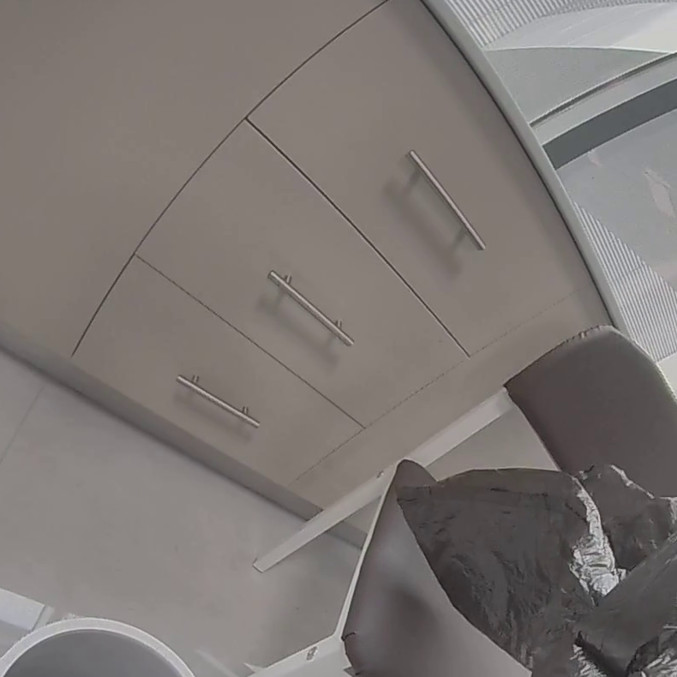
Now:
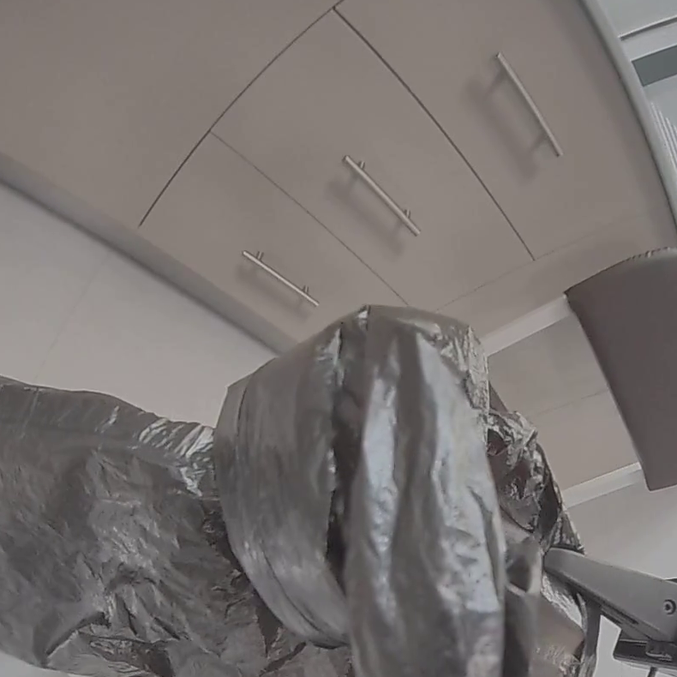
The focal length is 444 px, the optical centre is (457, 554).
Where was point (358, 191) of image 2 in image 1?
[287, 306]
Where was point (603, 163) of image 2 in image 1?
[525, 251]
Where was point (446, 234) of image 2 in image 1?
[379, 341]
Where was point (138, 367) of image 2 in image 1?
[80, 501]
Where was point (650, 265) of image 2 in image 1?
[585, 345]
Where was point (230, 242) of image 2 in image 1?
[164, 368]
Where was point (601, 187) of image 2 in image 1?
[525, 275]
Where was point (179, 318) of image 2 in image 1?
[120, 447]
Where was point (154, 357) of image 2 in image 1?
[96, 490]
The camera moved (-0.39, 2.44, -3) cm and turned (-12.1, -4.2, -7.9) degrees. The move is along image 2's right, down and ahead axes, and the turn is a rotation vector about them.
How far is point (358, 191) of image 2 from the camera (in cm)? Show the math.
Match in image 1: (287, 306)
Lens distortion: too large to triangulate
Depth by eye ≈ 49.7 cm
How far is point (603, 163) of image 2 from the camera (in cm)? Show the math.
Match in image 1: (525, 251)
Lens distortion: too large to triangulate
Depth by eye ≈ 44.8 cm
